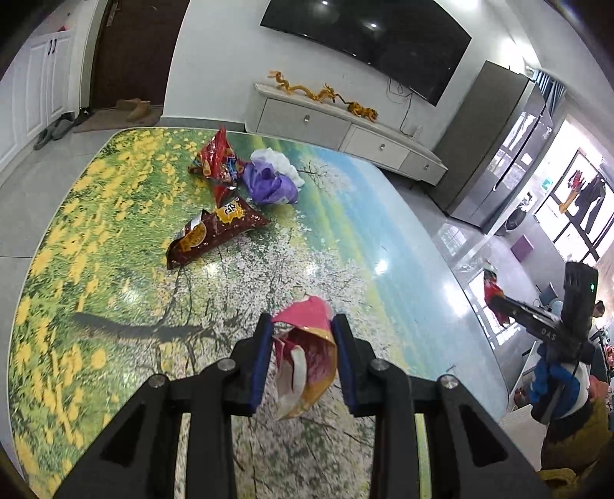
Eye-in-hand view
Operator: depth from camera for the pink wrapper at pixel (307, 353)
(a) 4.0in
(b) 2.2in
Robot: (a) 4.0in
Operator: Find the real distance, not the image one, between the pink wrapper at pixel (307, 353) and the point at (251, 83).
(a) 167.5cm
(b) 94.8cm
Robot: (a) 167.5cm
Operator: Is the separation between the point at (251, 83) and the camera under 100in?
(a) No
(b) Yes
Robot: (b) Yes
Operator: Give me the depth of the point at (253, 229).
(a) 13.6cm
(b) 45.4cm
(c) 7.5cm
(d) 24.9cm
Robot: (d) 24.9cm
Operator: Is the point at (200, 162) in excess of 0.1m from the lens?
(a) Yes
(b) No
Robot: (a) Yes
